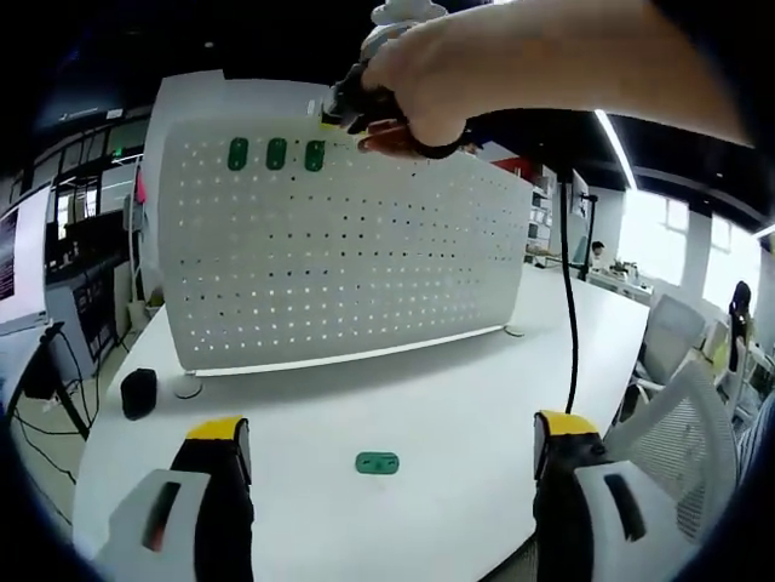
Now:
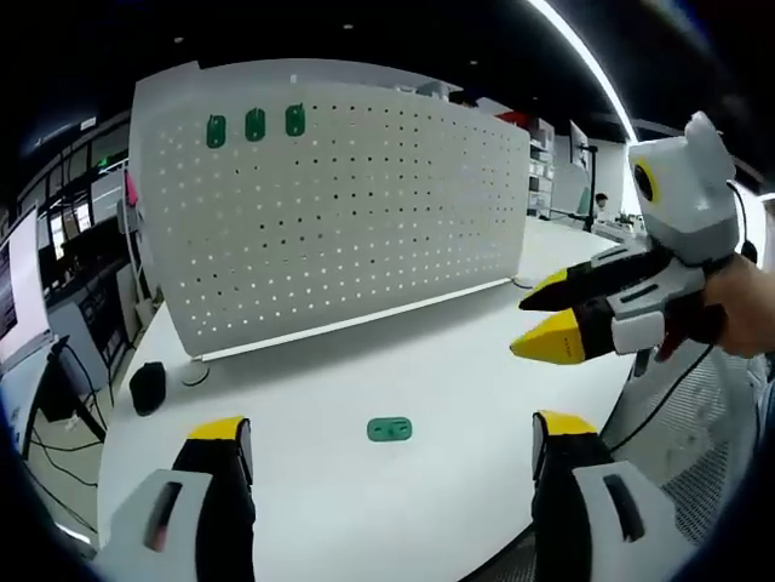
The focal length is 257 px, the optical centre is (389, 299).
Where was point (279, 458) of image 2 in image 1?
[268, 480]
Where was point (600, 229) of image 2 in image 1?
[594, 278]
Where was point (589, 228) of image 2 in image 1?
[583, 276]
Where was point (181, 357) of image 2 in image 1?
[174, 368]
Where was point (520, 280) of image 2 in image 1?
[511, 328]
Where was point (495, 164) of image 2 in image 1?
[497, 214]
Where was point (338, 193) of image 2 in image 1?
[346, 232]
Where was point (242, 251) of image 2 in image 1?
[249, 276]
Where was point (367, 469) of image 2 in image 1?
[354, 498]
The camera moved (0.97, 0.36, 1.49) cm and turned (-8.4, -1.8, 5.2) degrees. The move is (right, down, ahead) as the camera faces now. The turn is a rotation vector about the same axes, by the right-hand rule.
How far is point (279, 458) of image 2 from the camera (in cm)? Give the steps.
Same point in image 1: (268, 480)
Lens distortion: too large to triangulate
Estimated depth ≈ 19.9 cm
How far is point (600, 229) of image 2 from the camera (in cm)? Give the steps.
Same point in image 1: (594, 278)
Lens distortion: too large to triangulate
Estimated depth ≈ 223.9 cm
